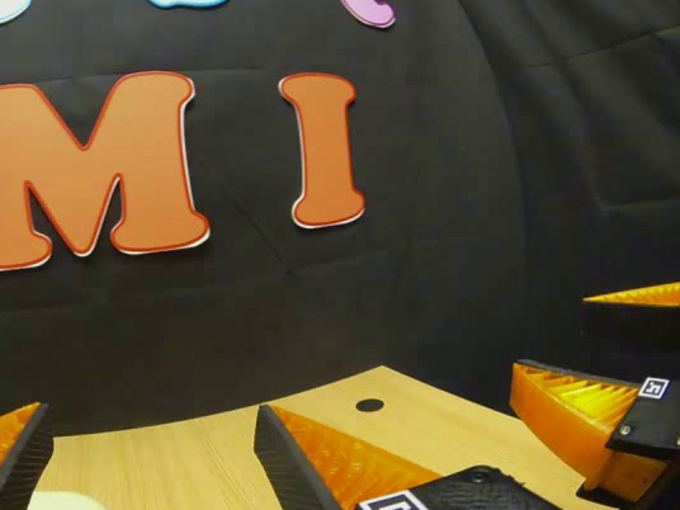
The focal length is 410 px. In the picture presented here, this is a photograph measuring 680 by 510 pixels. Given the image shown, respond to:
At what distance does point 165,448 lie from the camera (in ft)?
2.107

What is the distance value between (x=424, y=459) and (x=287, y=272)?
0.484m

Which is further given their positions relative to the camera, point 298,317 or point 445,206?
point 445,206

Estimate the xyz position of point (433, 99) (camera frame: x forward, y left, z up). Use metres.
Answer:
(1.031, -0.293, 0.451)

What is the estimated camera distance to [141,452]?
619 millimetres

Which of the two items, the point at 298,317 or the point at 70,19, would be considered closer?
the point at 70,19

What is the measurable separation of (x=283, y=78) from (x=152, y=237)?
45.7 cm

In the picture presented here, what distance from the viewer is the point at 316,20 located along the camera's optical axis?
81.4 cm

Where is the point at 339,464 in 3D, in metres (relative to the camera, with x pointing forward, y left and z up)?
(0.110, -0.007, -0.070)

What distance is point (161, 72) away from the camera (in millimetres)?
607

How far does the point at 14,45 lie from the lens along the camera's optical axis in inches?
17.46

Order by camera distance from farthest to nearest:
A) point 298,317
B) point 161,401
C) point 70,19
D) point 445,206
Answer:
point 445,206 → point 298,317 → point 161,401 → point 70,19

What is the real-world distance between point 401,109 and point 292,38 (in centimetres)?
32.9

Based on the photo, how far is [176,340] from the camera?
0.686 meters

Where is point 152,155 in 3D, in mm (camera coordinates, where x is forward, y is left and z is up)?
(607, 304, 193)

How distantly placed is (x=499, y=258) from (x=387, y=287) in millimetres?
477

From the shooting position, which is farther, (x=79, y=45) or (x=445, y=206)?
(x=445, y=206)

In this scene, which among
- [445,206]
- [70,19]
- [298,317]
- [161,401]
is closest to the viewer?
[70,19]

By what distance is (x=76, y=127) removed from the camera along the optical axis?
53.0cm

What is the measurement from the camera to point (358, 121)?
877mm

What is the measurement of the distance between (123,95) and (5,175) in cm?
25.9

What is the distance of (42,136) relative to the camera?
19.26 inches

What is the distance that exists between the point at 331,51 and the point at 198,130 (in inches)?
16.07
